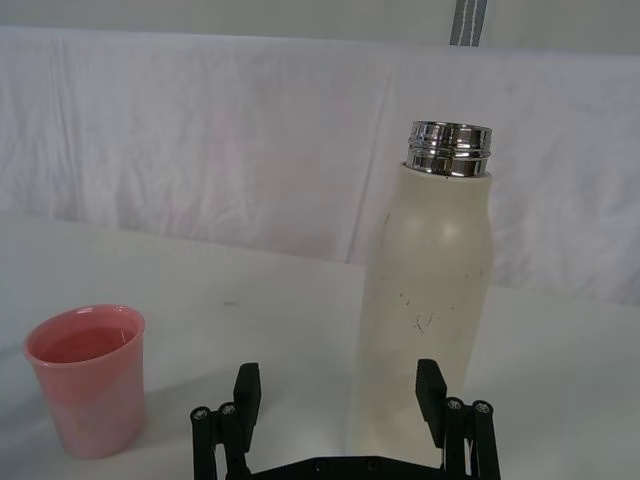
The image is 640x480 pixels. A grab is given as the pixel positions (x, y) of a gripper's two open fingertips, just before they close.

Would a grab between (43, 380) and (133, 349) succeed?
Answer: No

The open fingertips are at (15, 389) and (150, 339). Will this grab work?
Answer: Yes

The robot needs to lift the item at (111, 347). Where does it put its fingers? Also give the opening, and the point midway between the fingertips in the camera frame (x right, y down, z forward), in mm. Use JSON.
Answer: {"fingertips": [[10, 391], [164, 348]], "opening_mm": 90, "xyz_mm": [-154, 82, 263]}

